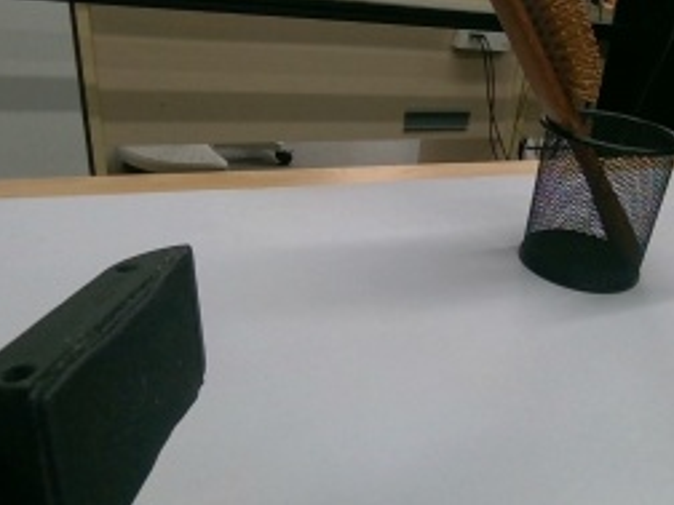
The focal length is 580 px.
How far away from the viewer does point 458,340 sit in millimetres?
304

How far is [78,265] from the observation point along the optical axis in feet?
1.157

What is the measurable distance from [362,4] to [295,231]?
33.93 inches

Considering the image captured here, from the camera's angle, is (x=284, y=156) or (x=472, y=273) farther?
(x=284, y=156)

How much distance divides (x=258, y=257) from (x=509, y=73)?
58.04 inches

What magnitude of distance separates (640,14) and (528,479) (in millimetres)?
1495

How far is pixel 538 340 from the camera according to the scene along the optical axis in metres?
0.307

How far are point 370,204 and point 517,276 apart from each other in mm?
140

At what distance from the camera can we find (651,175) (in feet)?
1.052

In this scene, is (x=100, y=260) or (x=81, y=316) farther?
(x=100, y=260)

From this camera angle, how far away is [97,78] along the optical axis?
1.373 metres

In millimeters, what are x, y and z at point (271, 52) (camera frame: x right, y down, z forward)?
(-157, -495, 1443)

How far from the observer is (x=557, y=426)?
0.250 m

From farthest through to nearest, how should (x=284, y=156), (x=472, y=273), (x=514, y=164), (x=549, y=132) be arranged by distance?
(x=284, y=156) > (x=514, y=164) > (x=472, y=273) > (x=549, y=132)

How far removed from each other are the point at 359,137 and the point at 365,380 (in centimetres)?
141.5

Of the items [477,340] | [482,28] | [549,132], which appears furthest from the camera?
[482,28]

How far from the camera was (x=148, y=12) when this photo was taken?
4.348 ft

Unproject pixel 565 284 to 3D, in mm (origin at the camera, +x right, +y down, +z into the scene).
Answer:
(148, 21, 360)

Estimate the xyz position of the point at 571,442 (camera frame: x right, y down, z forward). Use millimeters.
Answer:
(101, 82, 242)

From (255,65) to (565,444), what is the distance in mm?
1358

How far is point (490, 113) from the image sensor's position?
1.683 meters

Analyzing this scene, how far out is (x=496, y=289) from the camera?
35.4 cm

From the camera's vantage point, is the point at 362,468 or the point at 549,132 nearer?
the point at 362,468
